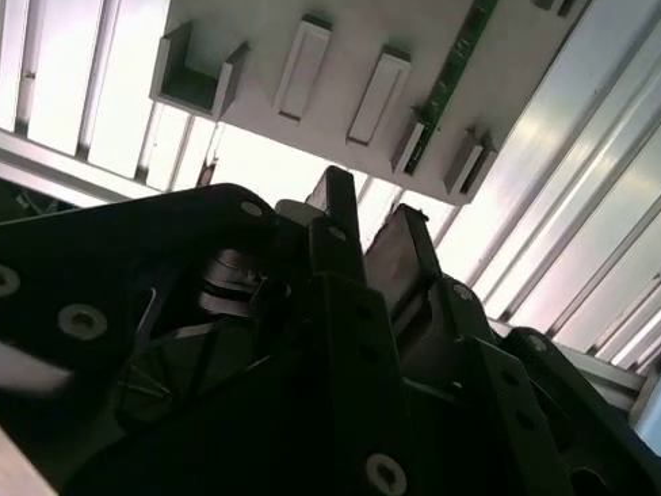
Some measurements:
The surface at (457,283) is at a depth of 13.0 cm.
The surface at (566,106) appears at a camera distance of 31.5 cm.
From the surface at (457,283) to the surface at (566,106) it is 23.4 cm.
From the surface at (67,384) to the surface at (100,125) it is 30.9 cm.
The range from the camera to the surface at (100,125) is 33.8 cm.
